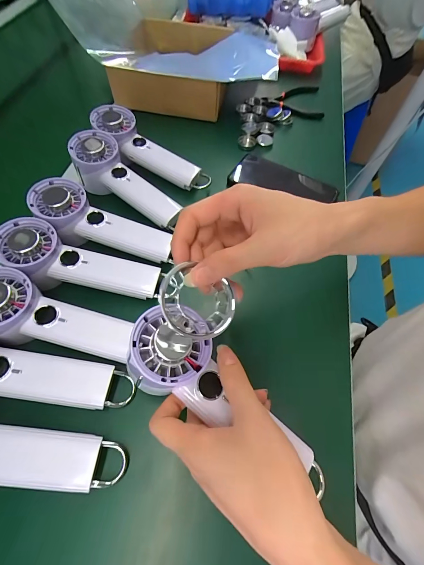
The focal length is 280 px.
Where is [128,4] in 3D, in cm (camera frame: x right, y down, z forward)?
(-15.8, -52.4, 53.1)

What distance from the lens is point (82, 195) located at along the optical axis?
34.1 centimetres

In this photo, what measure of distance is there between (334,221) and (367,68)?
1212 mm

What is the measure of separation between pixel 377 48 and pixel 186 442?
1.370 meters

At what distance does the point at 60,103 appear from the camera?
3.088ft

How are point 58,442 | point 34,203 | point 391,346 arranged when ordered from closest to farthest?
point 58,442, point 391,346, point 34,203

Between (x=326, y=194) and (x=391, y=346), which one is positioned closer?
(x=391, y=346)

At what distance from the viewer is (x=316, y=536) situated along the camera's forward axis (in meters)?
0.153

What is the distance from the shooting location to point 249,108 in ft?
1.785

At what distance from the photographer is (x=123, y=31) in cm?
54.2

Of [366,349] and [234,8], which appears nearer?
[366,349]

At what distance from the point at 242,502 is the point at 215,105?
538 mm

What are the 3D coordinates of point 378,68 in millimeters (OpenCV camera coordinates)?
(622, -797, 1051)

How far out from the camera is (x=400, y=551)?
248 millimetres

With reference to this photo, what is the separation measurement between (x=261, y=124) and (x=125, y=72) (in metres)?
0.244

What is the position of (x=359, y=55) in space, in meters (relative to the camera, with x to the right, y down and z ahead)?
(0.532, -0.819, 1.016)

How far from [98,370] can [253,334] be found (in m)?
0.185

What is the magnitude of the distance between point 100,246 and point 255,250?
0.228m

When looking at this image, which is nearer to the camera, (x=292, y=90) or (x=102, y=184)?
(x=102, y=184)

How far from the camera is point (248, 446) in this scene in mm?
177

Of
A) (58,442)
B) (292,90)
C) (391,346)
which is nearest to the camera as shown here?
(58,442)

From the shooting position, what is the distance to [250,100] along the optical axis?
567mm

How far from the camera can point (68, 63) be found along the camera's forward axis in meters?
0.795
